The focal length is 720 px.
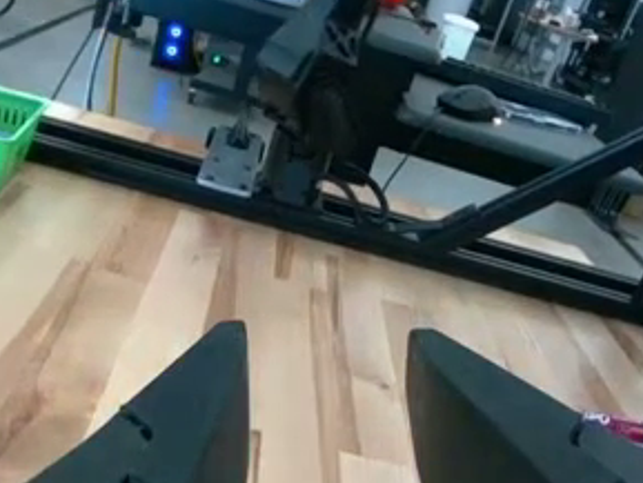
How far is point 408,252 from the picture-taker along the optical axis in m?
0.652

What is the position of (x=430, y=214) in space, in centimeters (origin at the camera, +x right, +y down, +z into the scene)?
(11.1, -2.8, 75.5)

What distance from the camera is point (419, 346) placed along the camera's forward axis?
0.100 meters

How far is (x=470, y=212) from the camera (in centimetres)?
65.2

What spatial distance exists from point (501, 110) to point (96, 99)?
625 millimetres

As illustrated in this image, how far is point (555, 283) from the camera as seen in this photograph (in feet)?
2.205

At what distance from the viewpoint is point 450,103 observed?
1004mm

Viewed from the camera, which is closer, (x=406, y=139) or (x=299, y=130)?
(x=299, y=130)

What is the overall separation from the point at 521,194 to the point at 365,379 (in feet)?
0.877

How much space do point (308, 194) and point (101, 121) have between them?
23.7 centimetres

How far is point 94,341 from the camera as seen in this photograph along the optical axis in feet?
1.347

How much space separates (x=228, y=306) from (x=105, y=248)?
101mm

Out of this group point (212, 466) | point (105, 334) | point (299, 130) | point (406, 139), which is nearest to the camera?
point (212, 466)

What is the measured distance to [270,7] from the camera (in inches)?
34.71

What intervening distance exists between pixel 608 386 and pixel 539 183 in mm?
185

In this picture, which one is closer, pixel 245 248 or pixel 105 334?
pixel 105 334

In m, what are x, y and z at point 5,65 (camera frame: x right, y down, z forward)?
(-1.512, -0.841, 3.328)

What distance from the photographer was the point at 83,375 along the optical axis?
0.381 meters

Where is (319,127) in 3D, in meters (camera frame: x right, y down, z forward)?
(-0.003, -0.097, 0.615)

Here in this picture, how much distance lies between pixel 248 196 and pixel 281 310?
156 mm

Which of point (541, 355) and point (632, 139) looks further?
point (632, 139)

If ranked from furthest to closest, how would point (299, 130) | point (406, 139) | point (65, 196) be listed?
1. point (406, 139)
2. point (299, 130)
3. point (65, 196)

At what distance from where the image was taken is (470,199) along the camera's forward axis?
0.956 metres
